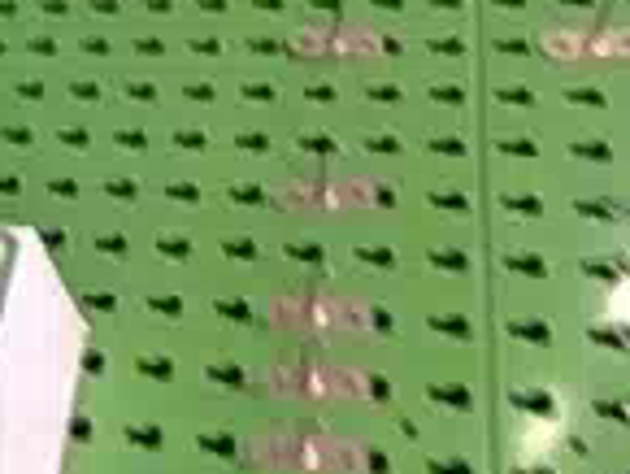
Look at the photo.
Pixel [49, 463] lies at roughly 0.604 m from the camera.
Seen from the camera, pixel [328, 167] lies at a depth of 0.746 m.
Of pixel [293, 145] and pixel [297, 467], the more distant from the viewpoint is pixel [293, 145].
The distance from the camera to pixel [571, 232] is 0.715 m.
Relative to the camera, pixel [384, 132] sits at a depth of 0.761 m.
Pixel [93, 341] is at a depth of 0.674 m.
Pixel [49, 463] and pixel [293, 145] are 0.311 m apart.
